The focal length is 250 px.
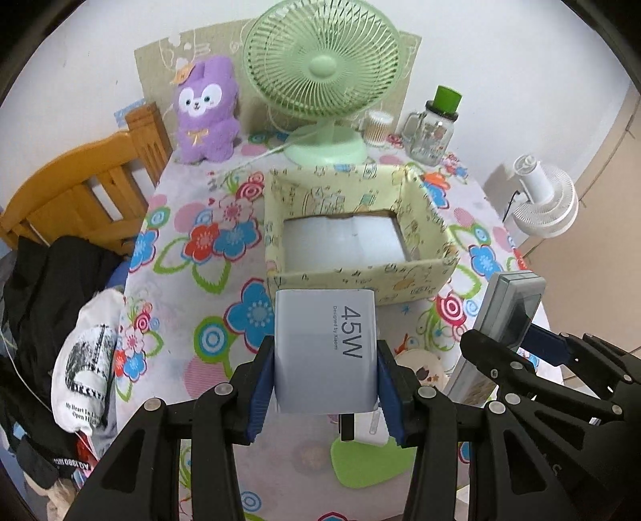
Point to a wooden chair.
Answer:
(80, 192)

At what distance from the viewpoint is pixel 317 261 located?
324 mm

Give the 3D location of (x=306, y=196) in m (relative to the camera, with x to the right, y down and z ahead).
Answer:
(-0.022, -0.109, 0.310)

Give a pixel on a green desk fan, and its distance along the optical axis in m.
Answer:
(321, 76), 0.235 m

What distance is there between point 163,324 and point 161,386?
8.3 cm

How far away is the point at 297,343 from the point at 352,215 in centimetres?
29.8

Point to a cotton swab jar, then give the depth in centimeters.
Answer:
[377, 128], 45.2 centimeters

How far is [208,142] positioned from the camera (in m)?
0.381

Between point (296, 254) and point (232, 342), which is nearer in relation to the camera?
point (232, 342)

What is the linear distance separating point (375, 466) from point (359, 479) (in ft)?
0.074

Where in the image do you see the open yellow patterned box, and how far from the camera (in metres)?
(353, 277), 0.218 metres

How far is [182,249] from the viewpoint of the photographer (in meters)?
0.326

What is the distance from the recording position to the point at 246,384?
0.080 meters

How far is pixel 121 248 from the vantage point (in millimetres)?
647

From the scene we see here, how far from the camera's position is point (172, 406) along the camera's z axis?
2.74 inches

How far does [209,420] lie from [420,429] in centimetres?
6.6

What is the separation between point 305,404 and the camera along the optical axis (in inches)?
3.70

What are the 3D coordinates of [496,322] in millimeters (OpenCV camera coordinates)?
(97, 23, 111)

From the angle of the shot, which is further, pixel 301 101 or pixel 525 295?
pixel 301 101

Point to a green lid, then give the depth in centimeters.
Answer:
(447, 99), 33.6 centimeters

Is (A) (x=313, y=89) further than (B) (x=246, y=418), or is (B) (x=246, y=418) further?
(A) (x=313, y=89)

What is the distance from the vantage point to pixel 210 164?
42.6 centimetres

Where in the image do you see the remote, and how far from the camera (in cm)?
[509,309], 10.3 cm
